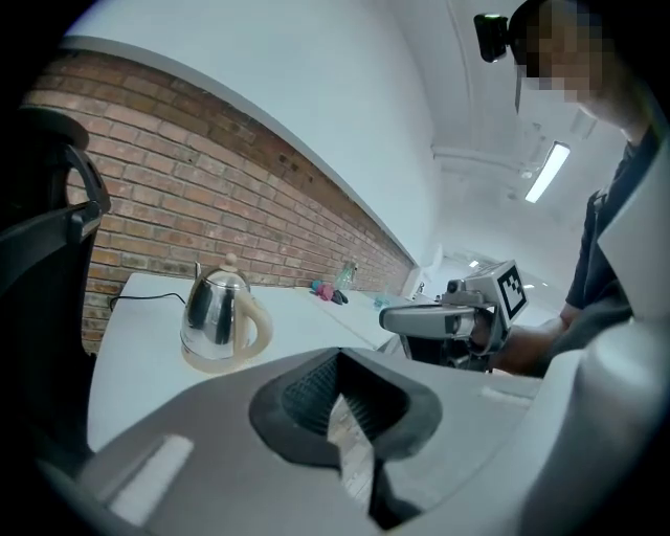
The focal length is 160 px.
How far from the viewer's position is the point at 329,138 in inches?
24.15

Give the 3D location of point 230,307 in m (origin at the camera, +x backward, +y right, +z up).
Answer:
(-0.254, -0.199, -0.073)

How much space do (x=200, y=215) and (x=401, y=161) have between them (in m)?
1.456

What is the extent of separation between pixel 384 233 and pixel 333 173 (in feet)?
3.479

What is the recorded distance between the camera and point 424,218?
2182 millimetres

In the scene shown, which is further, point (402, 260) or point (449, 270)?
point (449, 270)

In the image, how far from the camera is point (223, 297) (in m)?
0.248

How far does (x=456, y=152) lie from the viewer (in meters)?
1.451

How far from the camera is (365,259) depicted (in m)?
1.533

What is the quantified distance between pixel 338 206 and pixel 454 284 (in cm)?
93.4

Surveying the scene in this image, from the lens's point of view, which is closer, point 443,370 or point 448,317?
point 443,370

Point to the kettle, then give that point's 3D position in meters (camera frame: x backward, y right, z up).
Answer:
(214, 313), at (-0.239, -0.227, -0.083)

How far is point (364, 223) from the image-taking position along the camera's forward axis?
130.4 cm

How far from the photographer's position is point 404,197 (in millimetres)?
1418

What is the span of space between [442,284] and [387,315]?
6957mm

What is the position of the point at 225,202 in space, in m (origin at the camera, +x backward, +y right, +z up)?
(-0.527, -0.452, 0.263)

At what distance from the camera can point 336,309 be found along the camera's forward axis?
89.2 centimetres

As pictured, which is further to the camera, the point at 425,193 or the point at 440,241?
the point at 440,241
